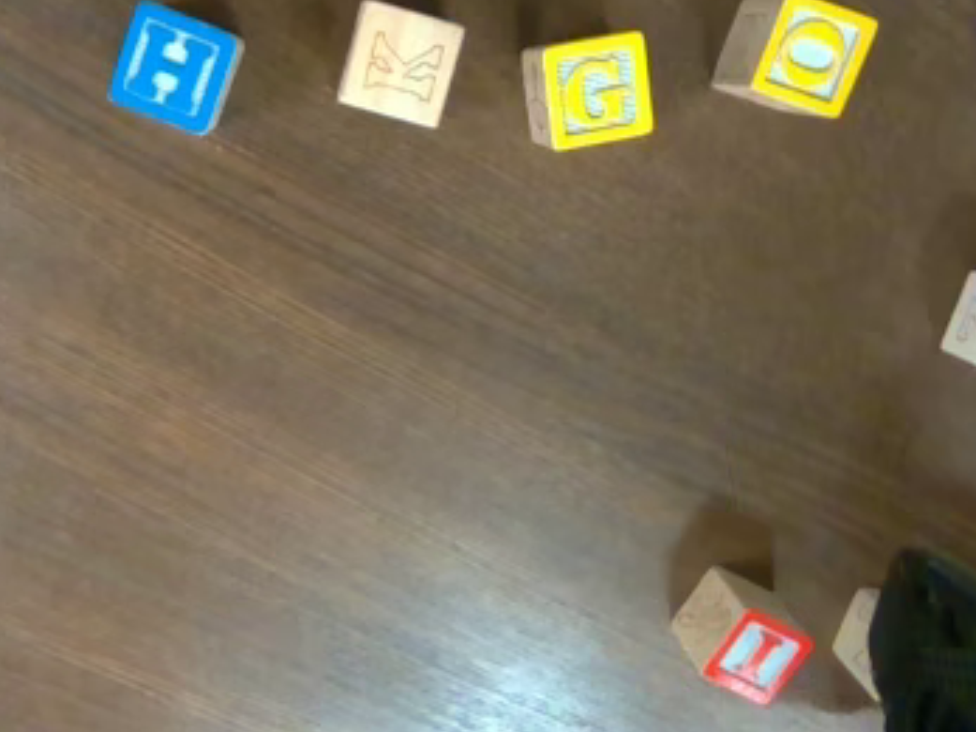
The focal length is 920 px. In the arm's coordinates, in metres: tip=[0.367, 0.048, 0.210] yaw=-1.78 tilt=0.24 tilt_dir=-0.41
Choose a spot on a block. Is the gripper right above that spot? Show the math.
Block: at (800, 40)
Spot straight below the gripper: (334, 255)
Gap right in the picture ~ 0.137 m
Gap up in the picture ~ 0.071 m
Picture right, in the arm's axes = (cos(yaw), sin(yaw)) = (cos(-1.78), sin(-1.78)) = (-0.208, -0.978)
Picture up, in the arm's axes = (-sin(yaw), cos(yaw)) = (0.978, -0.208)
Move = gap right * picture right + gap up * picture up = 0.137 * (-0.208, -0.978) + 0.071 * (0.978, -0.208) = (0.041, -0.149) m
New position = tip + move = (0.367, 0.048) + (0.041, -0.149) = (0.408, -0.101) m
Length of the move = sqrt(0.041**2 + (-0.149)**2) = 0.155 m
Lined up (within 0.02 m)? 0.155 >= 0.02, so no
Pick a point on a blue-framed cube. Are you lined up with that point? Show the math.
Blue-framed cube: at (181, 54)
Spot straight below the gripper: (334, 255)
Gap right in the picture ~ -0.044 m
Gap up in the picture ~ 0.064 m
Picture right, in the arm's axes = (cos(yaw), sin(yaw)) = (cos(-1.78), sin(-1.78)) = (-0.208, -0.978)
Picture up, in the arm's axes = (-sin(yaw), cos(yaw)) = (0.978, -0.208)
Move = gap right * picture right + gap up * picture up = -0.044 * (-0.208, -0.978) + 0.064 * (0.978, -0.208) = (0.072, 0.030) m
New position = tip + move = (0.367, 0.048) + (0.072, 0.030) = (0.439, 0.078) m
Length of the move = sqrt(0.072**2 + 0.030**2) = 0.078 m
Lined up (within 0.02 m)? 0.078 >= 0.02, so no
